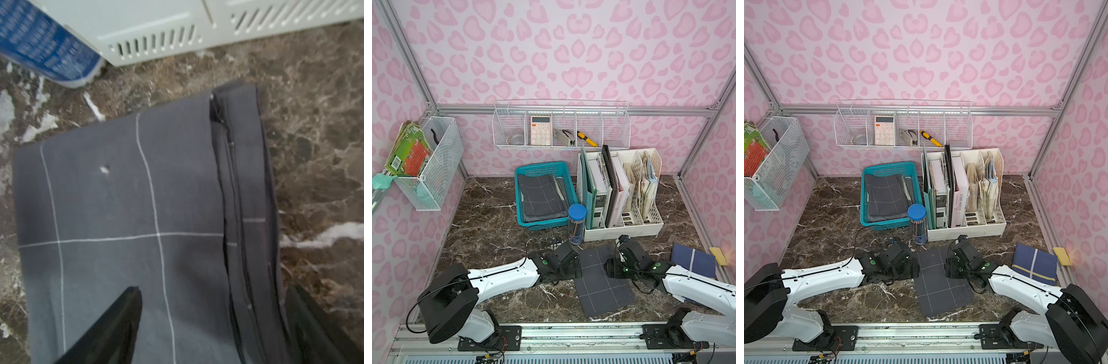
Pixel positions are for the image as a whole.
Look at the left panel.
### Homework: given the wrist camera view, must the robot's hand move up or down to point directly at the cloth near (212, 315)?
Down.

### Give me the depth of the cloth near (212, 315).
I'd say 112 mm.

